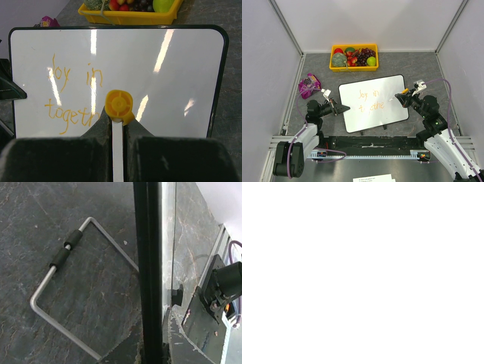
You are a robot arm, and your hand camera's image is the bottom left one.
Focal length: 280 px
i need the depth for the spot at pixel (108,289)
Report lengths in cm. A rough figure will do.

Its depth is about 33 centimeters.

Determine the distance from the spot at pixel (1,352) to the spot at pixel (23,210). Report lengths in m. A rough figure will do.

It comes to 0.13 meters.

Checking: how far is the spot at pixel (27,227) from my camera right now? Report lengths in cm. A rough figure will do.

It's about 27 centimeters away.

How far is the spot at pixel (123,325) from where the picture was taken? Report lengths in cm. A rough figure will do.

About 32 centimeters.

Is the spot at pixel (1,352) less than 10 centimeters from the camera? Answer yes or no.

no

